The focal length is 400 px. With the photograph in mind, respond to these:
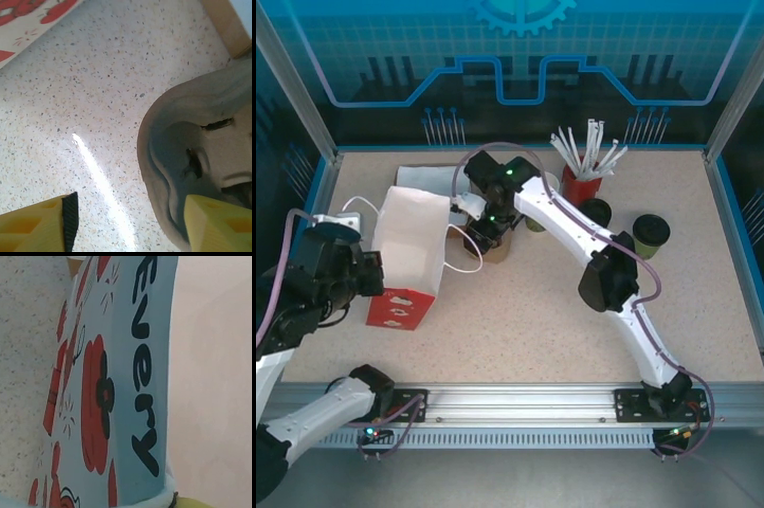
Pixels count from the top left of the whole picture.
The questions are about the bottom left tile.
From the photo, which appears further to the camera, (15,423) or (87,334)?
(15,423)

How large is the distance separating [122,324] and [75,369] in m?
0.06

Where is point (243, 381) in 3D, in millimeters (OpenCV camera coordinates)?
(74, 0, 248)

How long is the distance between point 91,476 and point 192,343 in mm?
168

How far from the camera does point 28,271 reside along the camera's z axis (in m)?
0.48

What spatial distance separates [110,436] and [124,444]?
10 mm

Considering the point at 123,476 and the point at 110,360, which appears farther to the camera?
the point at 110,360

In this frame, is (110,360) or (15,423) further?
(15,423)

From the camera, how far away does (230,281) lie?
25.0cm

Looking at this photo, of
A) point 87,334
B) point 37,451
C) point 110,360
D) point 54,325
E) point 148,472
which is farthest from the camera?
point 54,325

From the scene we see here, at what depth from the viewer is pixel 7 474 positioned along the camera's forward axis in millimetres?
404

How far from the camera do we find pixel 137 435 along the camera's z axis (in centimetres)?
9.9

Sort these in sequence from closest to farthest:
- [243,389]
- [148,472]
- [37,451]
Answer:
[148,472] → [243,389] → [37,451]

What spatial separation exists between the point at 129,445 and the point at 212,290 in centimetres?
18.3

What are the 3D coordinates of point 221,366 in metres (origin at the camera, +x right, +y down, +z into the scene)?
(0.064, -0.010, 0.261)

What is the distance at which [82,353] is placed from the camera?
0.16m

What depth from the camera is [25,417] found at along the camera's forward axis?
42.2cm

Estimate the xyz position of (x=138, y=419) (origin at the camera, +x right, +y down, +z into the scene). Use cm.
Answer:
(0.3, 0.9, 9.9)

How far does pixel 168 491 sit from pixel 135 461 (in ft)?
0.05

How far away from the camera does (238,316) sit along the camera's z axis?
252 mm

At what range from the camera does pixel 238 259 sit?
0.771 ft

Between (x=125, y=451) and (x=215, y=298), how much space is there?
0.611 ft

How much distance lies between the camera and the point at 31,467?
1.332ft
